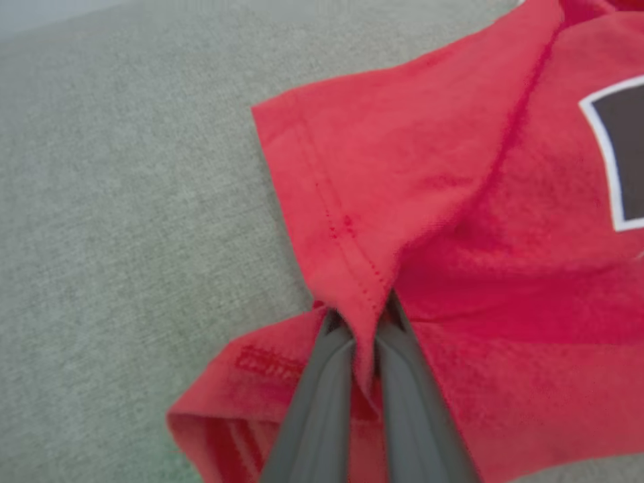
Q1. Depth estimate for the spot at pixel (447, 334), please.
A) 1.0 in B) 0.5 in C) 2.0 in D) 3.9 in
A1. D)

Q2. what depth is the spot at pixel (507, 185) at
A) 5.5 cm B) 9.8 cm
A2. B)

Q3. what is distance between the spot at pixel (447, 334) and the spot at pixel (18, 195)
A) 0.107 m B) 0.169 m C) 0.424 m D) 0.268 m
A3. B)

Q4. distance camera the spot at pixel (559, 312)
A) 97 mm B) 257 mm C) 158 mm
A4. A)

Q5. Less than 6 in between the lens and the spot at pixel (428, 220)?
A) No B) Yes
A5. B)

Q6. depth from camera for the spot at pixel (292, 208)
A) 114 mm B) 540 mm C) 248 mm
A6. A)

